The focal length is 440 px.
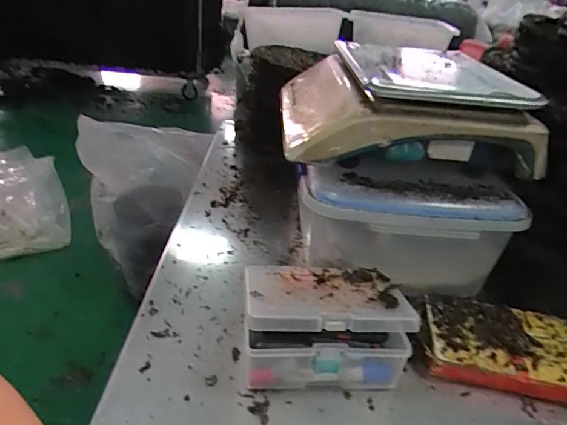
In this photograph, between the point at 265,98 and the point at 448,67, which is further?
the point at 265,98

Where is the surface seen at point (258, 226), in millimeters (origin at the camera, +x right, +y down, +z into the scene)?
(-45, 26, 813)

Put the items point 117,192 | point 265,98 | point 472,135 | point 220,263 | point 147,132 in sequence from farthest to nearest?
point 117,192 > point 147,132 > point 265,98 > point 220,263 > point 472,135

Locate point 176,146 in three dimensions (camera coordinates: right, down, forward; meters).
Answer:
(-0.338, -0.210, 1.390)

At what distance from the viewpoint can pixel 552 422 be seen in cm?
47.4

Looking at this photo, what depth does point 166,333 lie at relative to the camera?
55.0 cm

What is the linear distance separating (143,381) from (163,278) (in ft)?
0.591

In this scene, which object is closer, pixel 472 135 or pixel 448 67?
pixel 472 135

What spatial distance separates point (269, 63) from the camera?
1001 millimetres

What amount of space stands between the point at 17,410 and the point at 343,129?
0.439 meters

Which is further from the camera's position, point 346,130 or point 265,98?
point 265,98

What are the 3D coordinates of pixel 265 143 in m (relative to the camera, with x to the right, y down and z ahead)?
(-0.043, -0.167, 1.058)

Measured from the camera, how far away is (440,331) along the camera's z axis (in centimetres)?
53.2

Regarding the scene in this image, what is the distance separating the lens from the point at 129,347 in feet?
1.722

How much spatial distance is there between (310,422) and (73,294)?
1.362 meters

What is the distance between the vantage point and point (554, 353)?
1.695ft

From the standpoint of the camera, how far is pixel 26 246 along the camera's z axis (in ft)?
5.698

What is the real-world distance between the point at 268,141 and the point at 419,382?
2.246 feet

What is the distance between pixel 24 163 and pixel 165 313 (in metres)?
2.290

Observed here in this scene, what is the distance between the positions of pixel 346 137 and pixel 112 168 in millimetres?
1128

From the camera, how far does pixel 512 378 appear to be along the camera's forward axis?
1.604 feet

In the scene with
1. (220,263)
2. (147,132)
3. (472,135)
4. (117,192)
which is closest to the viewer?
(472,135)

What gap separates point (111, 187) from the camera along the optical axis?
1.527 meters
